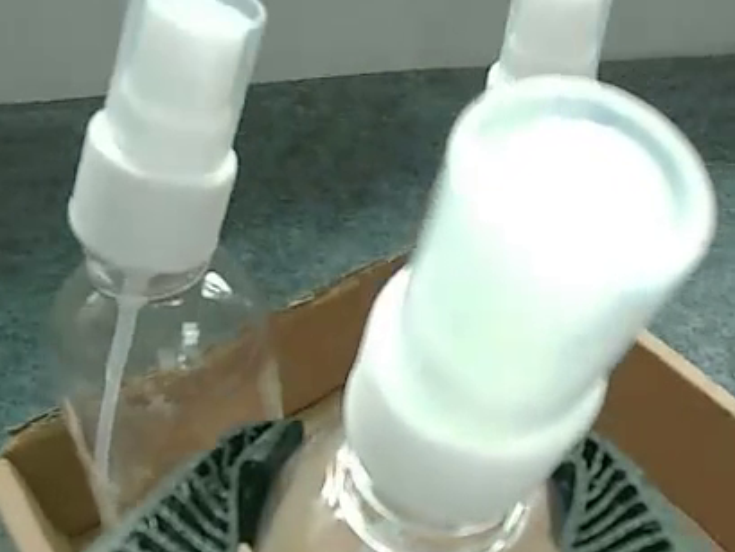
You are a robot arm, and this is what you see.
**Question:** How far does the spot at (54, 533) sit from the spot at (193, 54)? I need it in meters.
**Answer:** The distance is about 0.129m.

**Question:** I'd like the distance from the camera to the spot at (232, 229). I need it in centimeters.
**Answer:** Looks like 30.6cm.

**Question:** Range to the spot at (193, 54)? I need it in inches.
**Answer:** Close to 4.3in.

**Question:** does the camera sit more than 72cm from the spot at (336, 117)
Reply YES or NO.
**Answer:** NO

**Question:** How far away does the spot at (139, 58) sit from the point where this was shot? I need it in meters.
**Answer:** It's 0.113m away.

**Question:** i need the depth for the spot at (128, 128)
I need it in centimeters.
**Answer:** Around 11.7cm.

